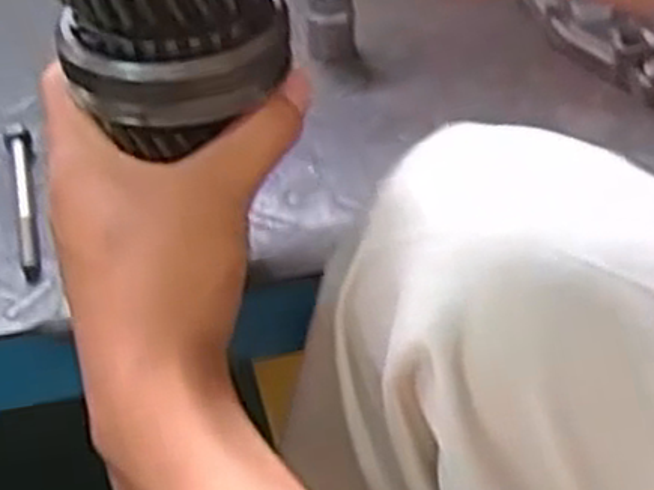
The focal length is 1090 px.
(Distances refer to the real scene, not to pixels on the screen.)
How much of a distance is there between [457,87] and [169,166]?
0.697ft

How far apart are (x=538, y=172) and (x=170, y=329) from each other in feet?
0.407

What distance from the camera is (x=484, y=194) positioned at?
331 millimetres

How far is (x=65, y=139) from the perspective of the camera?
1.245 feet

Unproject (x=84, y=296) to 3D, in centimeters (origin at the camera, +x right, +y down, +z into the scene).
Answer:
(-7.9, 1.7, 35.6)

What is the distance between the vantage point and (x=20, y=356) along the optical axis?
412 mm

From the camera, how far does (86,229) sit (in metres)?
0.363

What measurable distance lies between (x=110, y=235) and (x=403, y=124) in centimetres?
18.8

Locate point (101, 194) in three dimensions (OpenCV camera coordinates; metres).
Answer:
(-0.076, -0.017, 0.364)

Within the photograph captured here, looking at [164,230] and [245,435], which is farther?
[164,230]

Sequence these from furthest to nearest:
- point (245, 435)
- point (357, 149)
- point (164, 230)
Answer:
1. point (357, 149)
2. point (164, 230)
3. point (245, 435)

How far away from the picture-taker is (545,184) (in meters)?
0.336

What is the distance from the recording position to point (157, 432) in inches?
12.42

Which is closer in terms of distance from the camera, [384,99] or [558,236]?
[558,236]

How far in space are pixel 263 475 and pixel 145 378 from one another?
0.050 meters

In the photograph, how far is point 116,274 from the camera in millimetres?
351

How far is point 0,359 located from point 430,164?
0.605 ft

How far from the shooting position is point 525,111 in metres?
0.512

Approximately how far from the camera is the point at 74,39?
1.167 ft

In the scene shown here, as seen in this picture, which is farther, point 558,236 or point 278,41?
point 278,41

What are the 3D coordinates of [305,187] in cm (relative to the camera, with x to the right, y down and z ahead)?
(-0.9, -2.5, 46.9)

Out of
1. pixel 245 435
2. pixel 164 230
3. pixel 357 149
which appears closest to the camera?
pixel 245 435

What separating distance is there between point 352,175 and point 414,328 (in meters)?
0.172
